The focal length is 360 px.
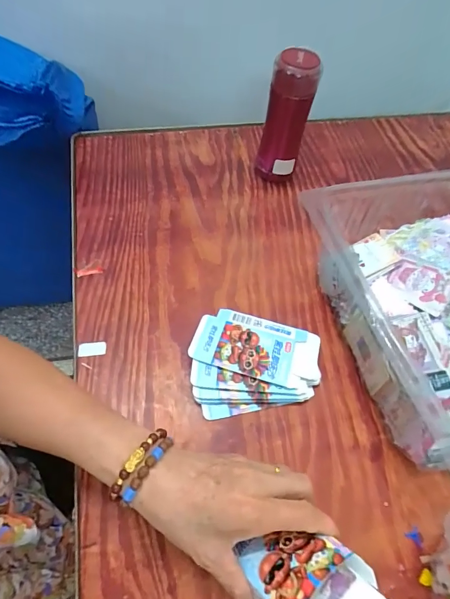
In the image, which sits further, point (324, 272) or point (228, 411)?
point (324, 272)

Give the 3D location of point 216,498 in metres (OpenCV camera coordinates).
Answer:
(-0.006, 0.143, 0.259)

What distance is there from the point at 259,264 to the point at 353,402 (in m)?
0.222

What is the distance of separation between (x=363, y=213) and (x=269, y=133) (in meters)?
0.202

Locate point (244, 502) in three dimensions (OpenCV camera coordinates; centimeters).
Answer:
(1.4, 14.6, 25.8)

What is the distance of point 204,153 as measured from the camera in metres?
0.693

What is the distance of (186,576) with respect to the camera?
12.85 inches

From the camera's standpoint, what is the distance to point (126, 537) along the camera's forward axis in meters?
0.339

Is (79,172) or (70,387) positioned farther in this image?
(79,172)

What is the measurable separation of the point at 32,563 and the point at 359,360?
15.91 inches

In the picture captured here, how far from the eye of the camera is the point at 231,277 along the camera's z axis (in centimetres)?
50.9

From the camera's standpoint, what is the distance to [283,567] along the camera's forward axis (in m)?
0.256

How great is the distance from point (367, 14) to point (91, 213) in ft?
2.030

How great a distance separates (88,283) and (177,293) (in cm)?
12.2

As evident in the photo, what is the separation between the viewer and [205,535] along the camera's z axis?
0.840ft

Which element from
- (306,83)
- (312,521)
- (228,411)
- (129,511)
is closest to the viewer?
(312,521)

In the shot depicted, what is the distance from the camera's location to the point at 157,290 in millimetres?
495

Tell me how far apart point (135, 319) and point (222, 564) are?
0.290m

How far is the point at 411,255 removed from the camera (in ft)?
1.502

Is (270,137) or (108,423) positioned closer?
(108,423)

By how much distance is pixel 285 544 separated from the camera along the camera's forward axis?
27.3 centimetres

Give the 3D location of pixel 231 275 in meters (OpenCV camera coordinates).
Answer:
(0.009, -0.034, 0.511)

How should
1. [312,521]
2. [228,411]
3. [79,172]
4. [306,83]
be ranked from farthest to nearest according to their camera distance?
1. [79,172]
2. [306,83]
3. [228,411]
4. [312,521]
